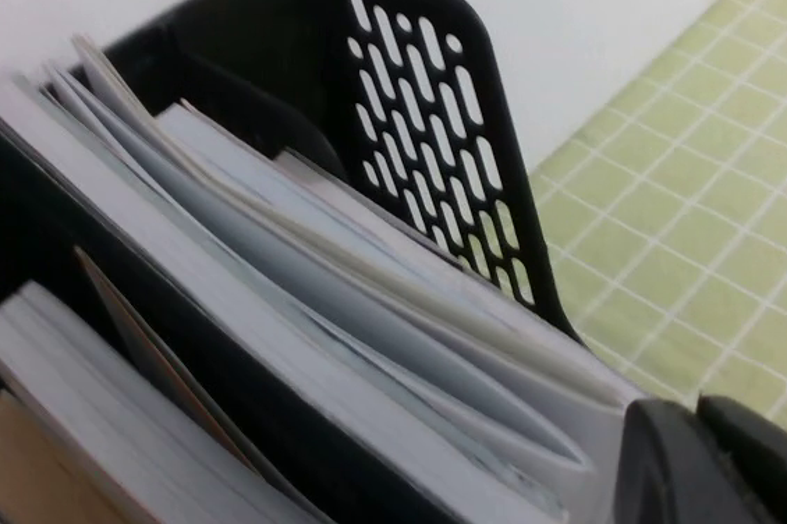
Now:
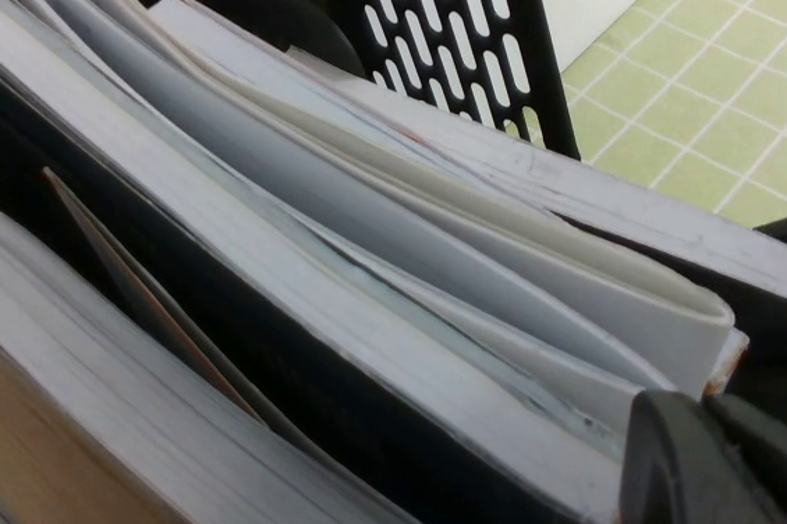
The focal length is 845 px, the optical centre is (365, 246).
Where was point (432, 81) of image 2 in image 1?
[416, 173]
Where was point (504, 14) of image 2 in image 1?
[479, 121]
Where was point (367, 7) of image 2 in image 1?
[358, 105]
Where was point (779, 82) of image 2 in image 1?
[741, 182]
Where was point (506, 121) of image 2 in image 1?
[481, 212]
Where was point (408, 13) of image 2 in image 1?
[395, 113]
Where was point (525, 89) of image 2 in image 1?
[498, 186]
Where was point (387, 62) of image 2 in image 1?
[376, 153]
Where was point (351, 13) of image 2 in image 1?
[345, 110]
